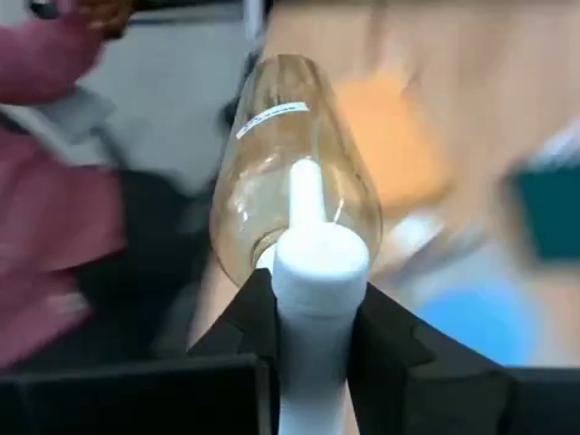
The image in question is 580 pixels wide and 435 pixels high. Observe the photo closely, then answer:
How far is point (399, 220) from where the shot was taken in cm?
45.2

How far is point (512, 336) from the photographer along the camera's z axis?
0.384 metres

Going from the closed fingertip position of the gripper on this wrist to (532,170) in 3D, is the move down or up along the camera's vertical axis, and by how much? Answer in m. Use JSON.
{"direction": "up", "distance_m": 0.072}

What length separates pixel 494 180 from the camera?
457 millimetres

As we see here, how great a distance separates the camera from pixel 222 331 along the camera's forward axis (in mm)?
69

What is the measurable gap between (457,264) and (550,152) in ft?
0.589

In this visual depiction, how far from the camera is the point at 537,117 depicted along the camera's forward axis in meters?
0.485

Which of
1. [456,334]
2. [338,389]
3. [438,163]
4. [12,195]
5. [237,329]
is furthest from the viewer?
[12,195]

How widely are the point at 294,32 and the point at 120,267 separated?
0.447 metres

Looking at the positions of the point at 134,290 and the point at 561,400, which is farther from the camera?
the point at 134,290

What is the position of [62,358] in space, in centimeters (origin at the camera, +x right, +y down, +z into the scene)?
(-33.1, 20.4, 55.0)

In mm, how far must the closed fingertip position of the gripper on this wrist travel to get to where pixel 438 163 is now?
382

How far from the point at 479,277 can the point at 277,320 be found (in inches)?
15.36

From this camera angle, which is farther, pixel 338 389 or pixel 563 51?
pixel 563 51

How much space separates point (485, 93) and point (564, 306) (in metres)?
0.274

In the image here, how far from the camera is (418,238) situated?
0.439 meters

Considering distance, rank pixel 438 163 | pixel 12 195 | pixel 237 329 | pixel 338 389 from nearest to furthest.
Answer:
pixel 237 329 → pixel 338 389 → pixel 438 163 → pixel 12 195

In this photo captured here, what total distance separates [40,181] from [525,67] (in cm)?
68.4

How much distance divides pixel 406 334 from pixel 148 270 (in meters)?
0.553

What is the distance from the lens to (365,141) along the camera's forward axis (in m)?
0.473

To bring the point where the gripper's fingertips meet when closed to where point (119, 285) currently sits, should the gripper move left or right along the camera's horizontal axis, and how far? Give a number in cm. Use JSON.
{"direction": "left", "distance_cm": 26.1}

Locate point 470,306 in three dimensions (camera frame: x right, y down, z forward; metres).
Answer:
(0.182, 0.090, 0.401)

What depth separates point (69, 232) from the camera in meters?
0.584

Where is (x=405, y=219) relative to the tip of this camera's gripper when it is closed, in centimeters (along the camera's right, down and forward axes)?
(12.4, -1.7, 34.2)

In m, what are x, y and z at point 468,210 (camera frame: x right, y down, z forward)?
(0.199, -0.007, 0.446)

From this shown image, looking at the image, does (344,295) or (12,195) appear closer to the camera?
(344,295)

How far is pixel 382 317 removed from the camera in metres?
0.076
